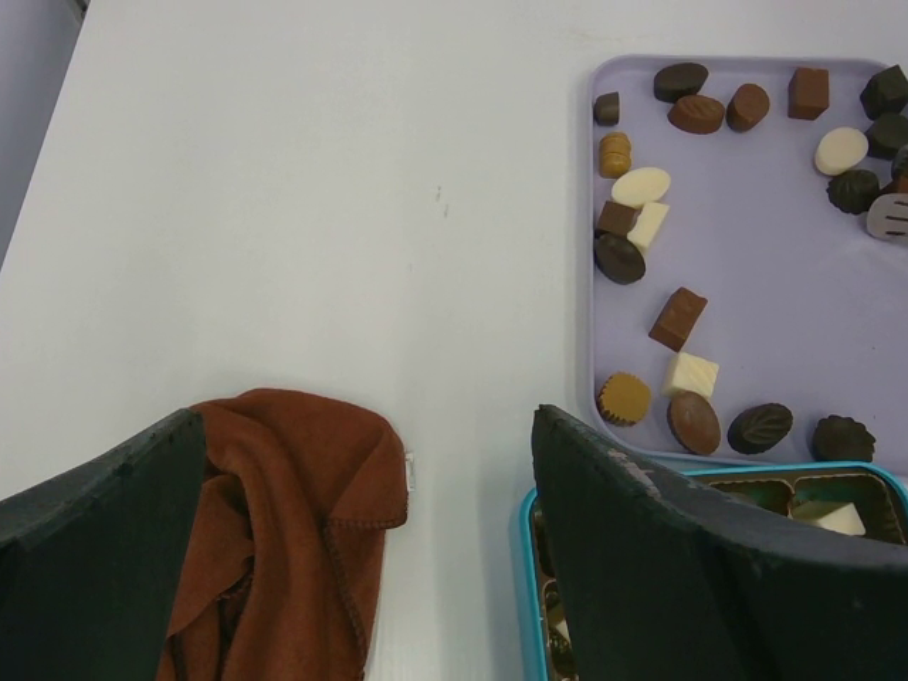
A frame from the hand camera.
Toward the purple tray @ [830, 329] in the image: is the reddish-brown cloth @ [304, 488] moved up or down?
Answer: Up
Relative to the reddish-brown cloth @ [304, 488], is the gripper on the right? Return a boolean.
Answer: True
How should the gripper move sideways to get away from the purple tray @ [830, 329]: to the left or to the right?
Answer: Left
